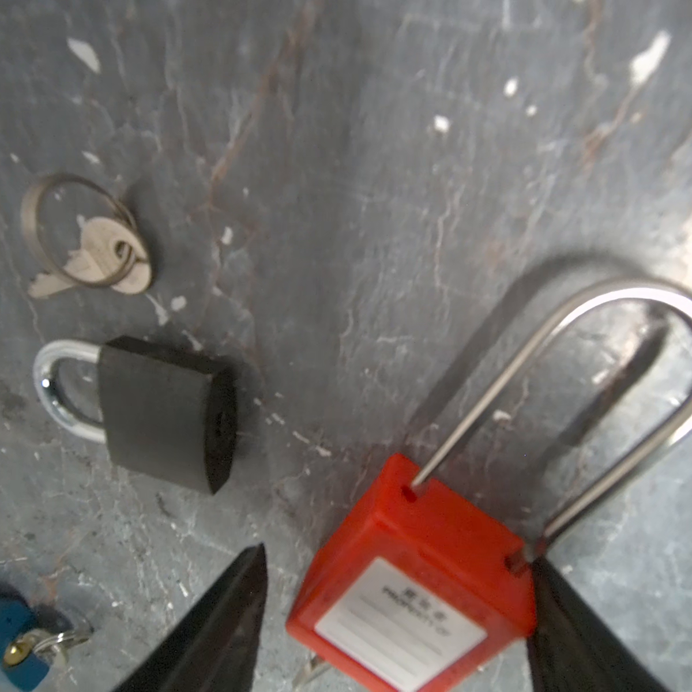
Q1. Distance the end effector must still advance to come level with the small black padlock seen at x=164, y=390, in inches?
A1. 0.5 inches

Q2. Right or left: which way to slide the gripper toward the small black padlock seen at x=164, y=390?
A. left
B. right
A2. A.

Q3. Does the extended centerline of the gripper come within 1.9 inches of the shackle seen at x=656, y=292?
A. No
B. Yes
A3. A.

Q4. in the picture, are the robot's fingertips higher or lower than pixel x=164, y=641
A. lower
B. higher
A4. B.

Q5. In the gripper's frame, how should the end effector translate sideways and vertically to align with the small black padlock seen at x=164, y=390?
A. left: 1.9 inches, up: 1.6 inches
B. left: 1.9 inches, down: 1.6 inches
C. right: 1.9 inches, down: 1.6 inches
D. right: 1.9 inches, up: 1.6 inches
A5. A.

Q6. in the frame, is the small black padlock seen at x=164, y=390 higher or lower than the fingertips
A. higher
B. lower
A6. A.

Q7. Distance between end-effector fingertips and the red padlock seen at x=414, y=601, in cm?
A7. 1.8 centimetres

